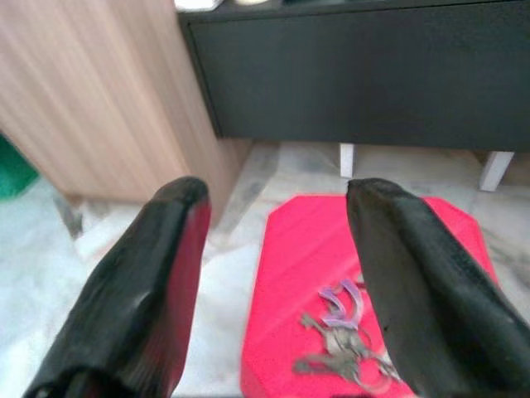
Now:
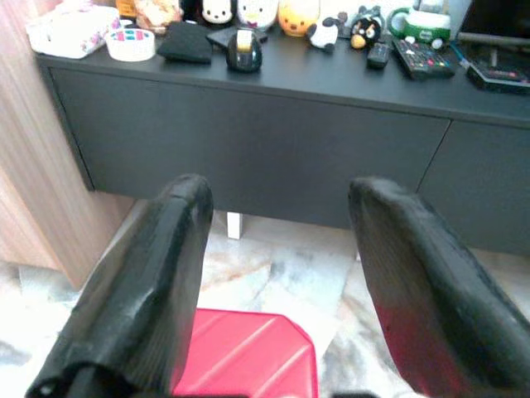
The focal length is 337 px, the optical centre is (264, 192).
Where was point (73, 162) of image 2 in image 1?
[205, 111]
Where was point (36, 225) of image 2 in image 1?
[185, 164]
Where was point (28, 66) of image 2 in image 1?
[173, 25]
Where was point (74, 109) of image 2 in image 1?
[207, 60]
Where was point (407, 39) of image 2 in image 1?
out of view
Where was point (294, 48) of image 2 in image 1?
out of view
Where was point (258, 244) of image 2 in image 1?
hidden
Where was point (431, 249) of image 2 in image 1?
on the gripper
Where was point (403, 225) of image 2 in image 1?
on the gripper
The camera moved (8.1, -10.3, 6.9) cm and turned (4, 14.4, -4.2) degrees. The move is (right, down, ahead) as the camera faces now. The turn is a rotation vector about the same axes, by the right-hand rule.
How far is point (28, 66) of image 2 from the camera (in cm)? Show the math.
Match in image 1: (173, 25)
Lens distortion: small
Corrected for the turn = (173, 25) rotated by (-4, -14.4, 4.2) degrees = (92, 29)
Shift in x = 92 - 28 = 64 px
Pixels from centre = 92 - 264 = -172 px
Depth = (focal length * move right - pixels from centre * move ahead) / shift = (337 * 8.1 - (-172) * 6.9) / 64 = (2729.7 - (-1186.8)) / 64 = 3916.5 / 64 = 61.2 cm
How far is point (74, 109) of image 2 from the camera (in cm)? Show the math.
Match in image 1: (207, 60)
Lens distortion: small
Corrected for the turn = (207, 60) rotated by (-4, -14.4, 4.2) degrees = (127, 71)
Shift in x = 127 - 74 = 53 px
Pixels from centre = 127 - 264 = -137 px
Depth = (focal length * move right - pixels from centre * move ahead) / shift = (337 * 8.1 - (-137) * 6.9) / 53 = (2729.7 - (-945.3)) / 53 = 3675 / 53 = 69.3 cm
